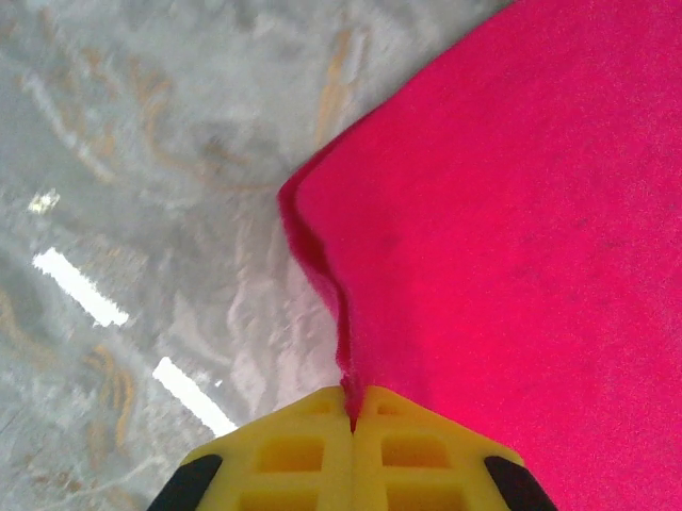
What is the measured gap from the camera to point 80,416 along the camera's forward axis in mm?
170

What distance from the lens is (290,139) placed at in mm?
163

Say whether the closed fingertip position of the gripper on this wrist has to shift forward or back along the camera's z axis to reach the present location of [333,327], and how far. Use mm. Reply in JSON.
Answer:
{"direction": "forward", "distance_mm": 93}

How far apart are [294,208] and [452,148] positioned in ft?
0.234

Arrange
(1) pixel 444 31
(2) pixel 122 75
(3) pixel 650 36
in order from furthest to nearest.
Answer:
(3) pixel 650 36 > (1) pixel 444 31 > (2) pixel 122 75

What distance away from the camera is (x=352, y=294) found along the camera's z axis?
0.182 m

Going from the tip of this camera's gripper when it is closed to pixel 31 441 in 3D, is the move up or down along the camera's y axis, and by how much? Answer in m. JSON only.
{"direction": "down", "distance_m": 0.040}

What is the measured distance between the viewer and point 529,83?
0.178 metres

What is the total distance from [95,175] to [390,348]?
0.461 feet

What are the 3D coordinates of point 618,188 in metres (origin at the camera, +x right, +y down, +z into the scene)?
(0.133, -0.033, 0.202)

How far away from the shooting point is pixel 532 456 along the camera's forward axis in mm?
228

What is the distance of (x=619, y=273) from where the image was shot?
0.213 metres

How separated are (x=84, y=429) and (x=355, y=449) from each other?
0.521 ft

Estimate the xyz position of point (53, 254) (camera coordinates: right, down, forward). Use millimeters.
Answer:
(-108, 0, 153)

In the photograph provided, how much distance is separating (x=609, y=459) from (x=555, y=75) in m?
0.215

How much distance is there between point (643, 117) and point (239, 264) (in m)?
0.198

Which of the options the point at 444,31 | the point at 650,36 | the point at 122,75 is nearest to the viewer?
the point at 122,75

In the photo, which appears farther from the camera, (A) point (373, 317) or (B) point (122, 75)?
(A) point (373, 317)

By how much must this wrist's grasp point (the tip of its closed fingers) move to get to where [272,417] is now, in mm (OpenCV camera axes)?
(-15, -6, -17)

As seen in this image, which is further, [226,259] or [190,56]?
[226,259]

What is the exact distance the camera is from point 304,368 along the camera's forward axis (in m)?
0.188

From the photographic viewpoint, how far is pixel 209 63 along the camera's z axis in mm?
149

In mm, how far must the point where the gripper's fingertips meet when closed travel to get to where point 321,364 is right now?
98

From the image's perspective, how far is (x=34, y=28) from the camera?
0.445ft

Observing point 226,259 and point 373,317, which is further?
point 373,317

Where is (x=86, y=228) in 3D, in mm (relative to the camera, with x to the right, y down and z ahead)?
(-96, -10, 153)

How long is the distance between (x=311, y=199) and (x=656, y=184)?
0.570ft
